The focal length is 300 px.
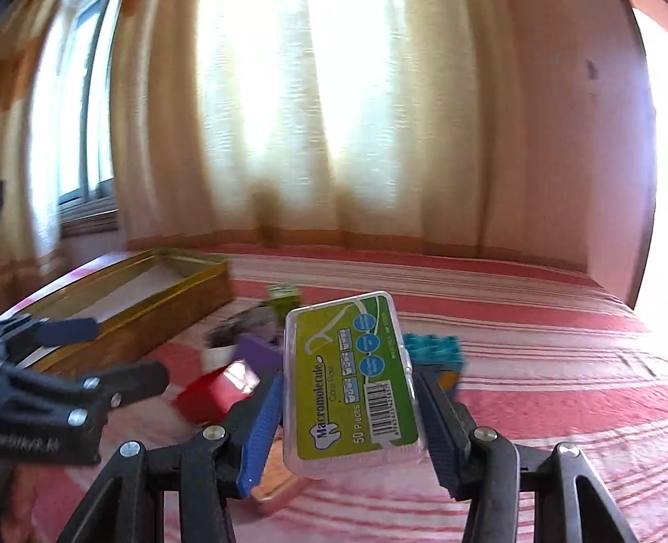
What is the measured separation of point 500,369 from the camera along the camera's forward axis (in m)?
0.224

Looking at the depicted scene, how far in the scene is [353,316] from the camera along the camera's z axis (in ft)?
0.417

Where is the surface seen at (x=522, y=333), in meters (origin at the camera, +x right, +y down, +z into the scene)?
(0.205, 0.064, 0.275)

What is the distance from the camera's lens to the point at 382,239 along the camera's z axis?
0.538m

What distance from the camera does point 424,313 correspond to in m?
0.326

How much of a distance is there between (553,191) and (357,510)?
1.867 feet

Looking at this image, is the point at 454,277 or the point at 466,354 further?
the point at 454,277

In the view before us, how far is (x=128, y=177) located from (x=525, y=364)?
0.819 meters

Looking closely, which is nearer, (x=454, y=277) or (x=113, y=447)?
(x=113, y=447)

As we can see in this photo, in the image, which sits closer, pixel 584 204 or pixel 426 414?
pixel 426 414

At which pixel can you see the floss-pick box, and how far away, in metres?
(351, 376), 0.105 metres

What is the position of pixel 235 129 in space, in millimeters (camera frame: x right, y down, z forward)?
(-188, -273, 502)

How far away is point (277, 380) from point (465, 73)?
527mm

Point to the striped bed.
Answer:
[563,401]

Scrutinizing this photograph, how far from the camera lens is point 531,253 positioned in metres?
0.486

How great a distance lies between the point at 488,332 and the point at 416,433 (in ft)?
0.792

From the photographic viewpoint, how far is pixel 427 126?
46.2 cm

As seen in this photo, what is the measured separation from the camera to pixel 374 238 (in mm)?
541

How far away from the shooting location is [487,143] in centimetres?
42.7
